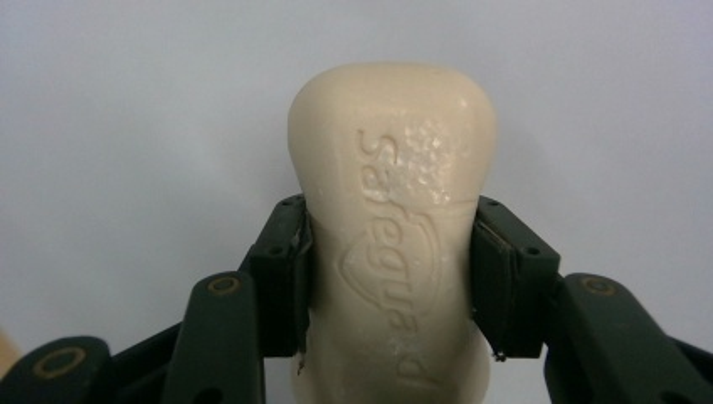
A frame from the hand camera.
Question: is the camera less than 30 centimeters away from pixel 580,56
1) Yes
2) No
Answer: 1

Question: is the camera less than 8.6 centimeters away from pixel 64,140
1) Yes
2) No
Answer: 2

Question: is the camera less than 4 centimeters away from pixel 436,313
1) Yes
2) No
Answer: 2

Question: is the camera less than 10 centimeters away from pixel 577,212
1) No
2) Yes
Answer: 1

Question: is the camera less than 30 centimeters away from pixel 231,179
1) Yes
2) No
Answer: 1

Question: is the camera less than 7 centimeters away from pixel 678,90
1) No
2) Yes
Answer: 1

